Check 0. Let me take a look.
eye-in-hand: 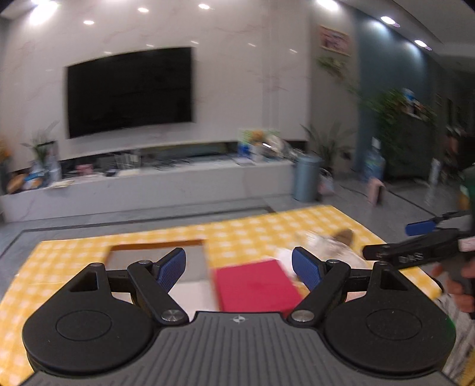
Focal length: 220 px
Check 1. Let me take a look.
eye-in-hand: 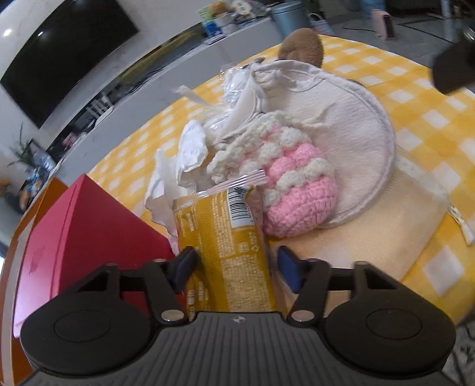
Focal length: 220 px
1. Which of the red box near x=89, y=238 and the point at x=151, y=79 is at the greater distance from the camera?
the point at x=151, y=79
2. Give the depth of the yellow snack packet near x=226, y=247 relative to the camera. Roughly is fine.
14 cm
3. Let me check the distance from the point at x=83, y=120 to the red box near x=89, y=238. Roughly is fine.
195 cm
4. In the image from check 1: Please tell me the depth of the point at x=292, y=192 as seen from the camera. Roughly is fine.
16 cm
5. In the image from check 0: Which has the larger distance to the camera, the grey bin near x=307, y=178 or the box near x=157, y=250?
the grey bin
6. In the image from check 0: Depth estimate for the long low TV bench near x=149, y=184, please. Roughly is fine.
172 cm
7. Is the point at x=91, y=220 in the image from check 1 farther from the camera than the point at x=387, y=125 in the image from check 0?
nope
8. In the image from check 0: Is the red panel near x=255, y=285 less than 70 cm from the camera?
yep
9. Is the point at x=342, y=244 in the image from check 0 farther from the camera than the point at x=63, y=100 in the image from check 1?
nope
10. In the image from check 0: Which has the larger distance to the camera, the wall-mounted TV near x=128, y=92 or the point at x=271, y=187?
the point at x=271, y=187
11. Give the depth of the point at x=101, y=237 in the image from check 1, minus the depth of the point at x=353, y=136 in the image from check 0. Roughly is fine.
-221 cm
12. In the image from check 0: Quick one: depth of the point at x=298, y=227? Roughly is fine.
72 cm
